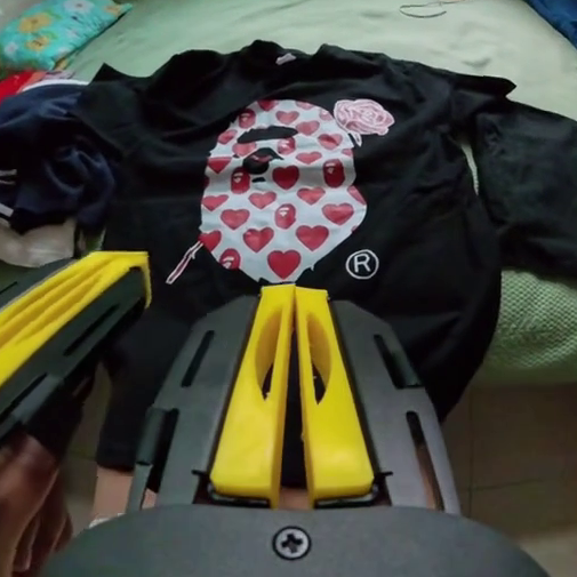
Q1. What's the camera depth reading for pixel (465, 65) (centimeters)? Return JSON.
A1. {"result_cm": 54.0}

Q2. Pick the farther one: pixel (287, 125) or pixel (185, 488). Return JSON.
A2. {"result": "pixel (287, 125)"}

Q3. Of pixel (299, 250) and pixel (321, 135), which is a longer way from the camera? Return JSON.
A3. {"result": "pixel (321, 135)"}

